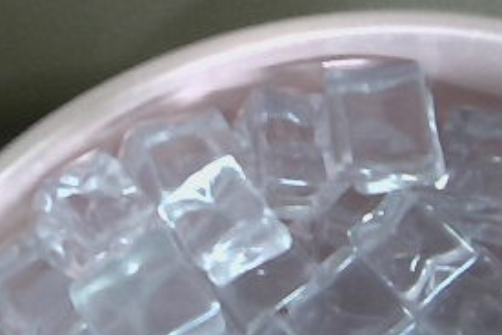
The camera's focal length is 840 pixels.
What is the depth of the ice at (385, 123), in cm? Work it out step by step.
True size ≈ 2.2 cm
Edge pixels: (330, 130), (433, 117)
Size in the image = √((433 − 330)² + (130 − 117)²) = 104 px
Distance = focal length × true size / size in the image = 840 × 2.2 / 104 = 17.8 cm
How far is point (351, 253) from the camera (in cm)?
18.0
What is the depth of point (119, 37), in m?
0.233
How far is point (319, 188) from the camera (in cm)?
18.0
